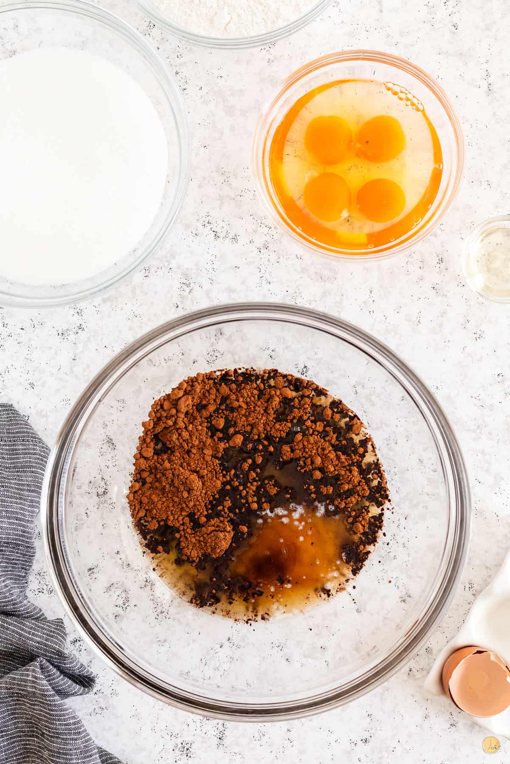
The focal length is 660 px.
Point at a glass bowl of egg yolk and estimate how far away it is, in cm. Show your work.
Position in the image: (358, 154)
Edge pixels: (270, 214), (446, 96)
Size in the image = sqrt((446 - 270)**2 + (214 - 96)**2) = 212 px
Real size ~ 14.6 cm
Depth = focal length * real size / size in the image = 660 * 14.6 / 212 = 45.5 cm
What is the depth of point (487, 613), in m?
0.444
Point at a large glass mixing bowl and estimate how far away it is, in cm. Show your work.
Position in the image: (292, 639)
Edge pixels: (47, 545), (466, 502)
Size in the image = sqrt((466 - 47)**2 + (545 - 502)**2) = 421 px
Real size ~ 28.3 cm
Depth = focal length * real size / size in the image = 660 * 28.3 / 421 = 44.4 cm
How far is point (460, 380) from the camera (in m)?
0.459
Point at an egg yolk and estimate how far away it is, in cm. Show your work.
Position in the image: (328, 139)
Edge pixels: (327, 116), (330, 164)
Size in the image = sqrt((330 - 327)**2 + (164 - 116)**2) = 48 px
Real size ~ 3.2 cm
Depth = focal length * real size / size in the image = 660 * 3.2 / 48 = 44.0 cm
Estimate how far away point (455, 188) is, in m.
0.453
